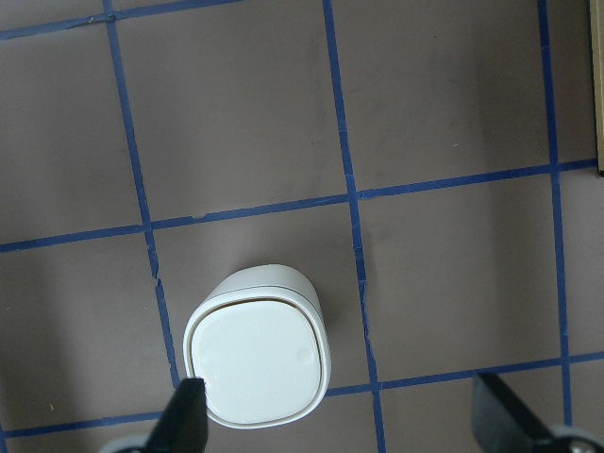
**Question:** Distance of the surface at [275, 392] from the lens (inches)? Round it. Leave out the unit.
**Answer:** 16

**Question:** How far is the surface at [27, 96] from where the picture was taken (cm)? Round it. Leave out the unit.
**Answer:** 49

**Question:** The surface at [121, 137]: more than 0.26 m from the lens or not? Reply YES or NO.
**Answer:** YES

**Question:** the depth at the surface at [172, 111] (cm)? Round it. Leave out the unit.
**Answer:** 50

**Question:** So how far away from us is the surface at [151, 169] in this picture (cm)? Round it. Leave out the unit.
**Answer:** 50

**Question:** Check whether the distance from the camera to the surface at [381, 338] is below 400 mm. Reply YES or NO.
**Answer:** NO

